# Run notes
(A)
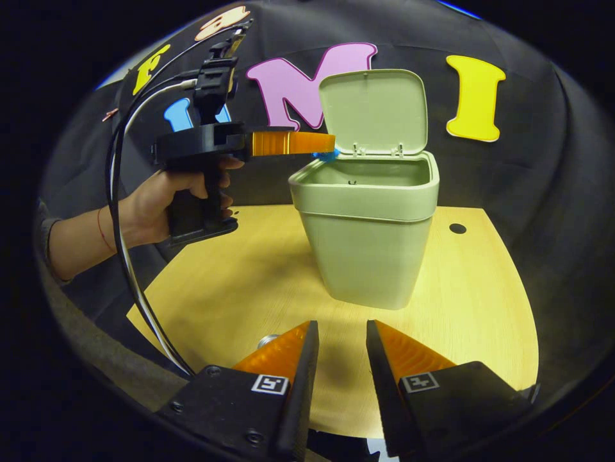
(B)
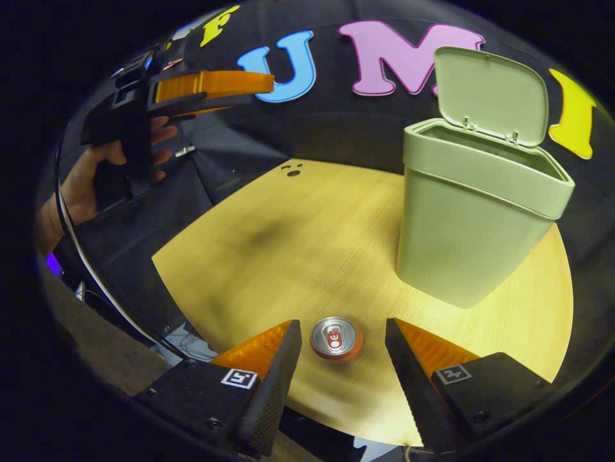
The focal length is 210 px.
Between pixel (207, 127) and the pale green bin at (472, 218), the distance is 105 cm.
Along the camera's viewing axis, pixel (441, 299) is 27 cm out.
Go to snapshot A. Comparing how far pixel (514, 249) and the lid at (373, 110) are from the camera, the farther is pixel (514, 249).
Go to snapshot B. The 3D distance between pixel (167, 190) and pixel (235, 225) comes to 49 cm.
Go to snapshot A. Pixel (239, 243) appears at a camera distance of 67 cm.
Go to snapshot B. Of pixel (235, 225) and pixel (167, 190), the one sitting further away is pixel (167, 190).
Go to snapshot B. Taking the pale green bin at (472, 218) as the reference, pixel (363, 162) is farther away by 51 cm.
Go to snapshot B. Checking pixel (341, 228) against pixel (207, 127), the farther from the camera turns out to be pixel (207, 127).
